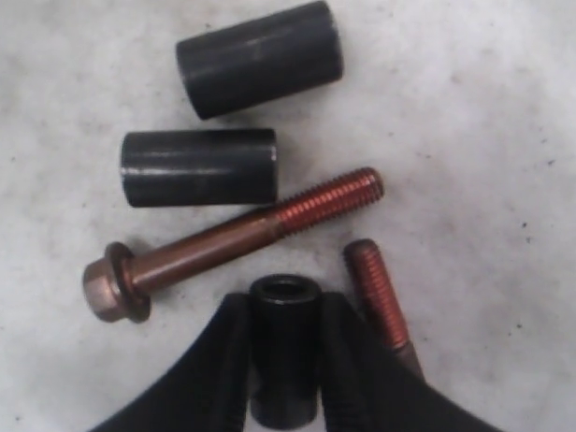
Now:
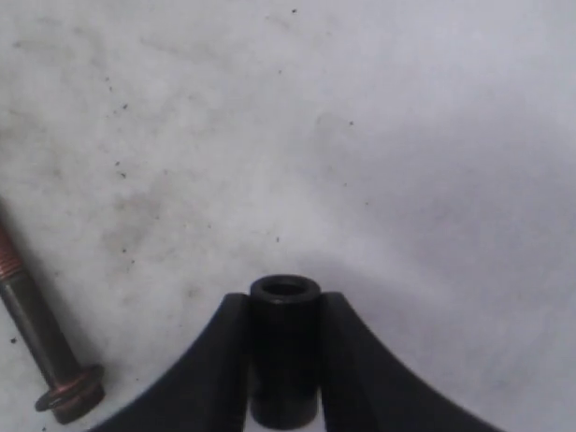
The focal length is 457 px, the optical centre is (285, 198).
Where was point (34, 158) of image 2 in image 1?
[429, 208]
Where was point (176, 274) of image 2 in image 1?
[553, 352]
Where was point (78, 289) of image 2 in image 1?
[442, 358]
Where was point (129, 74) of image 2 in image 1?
[561, 122]
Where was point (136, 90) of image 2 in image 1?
[564, 141]
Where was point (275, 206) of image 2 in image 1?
out of view
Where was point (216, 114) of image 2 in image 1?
out of view
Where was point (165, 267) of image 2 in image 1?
[543, 344]
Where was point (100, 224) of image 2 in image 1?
[484, 290]
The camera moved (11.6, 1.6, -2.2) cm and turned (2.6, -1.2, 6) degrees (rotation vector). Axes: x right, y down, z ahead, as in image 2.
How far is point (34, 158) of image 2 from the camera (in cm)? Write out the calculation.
Same point in image 1: (429, 208)
Lens distortion: small
Corrected for the turn = (429, 208) rotated by (-2.6, 1.2, -6) degrees = (441, 213)
Shift in x = 441 − 34 = 407 px
Pixels from centre = 441 − 285 = 156 px
Depth = (focal length × move right − pixels from centre × move ahead) / shift = (457 × 11.6 − 156 × (-2.2)) / 407 = (5301.2 − (-343.2)) / 407 = 5644.4 / 407 = 13.9 cm
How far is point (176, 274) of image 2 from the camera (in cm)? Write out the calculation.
Same point in image 1: (553, 352)
Lens distortion: small
Corrected for the turn = (553, 352) rotated by (-2.6, 1.2, -6) degrees = (586, 347)
Shift in x = 586 − 176 = 410 px
Pixels from centre = 586 − 285 = 301 px
Depth = (focal length × move right − pixels from centre × move ahead) / shift = (457 × 11.6 − 301 × (-2.2)) / 410 = (5301.2 − (-662.2)) / 410 = 5963.4 / 410 = 14.5 cm
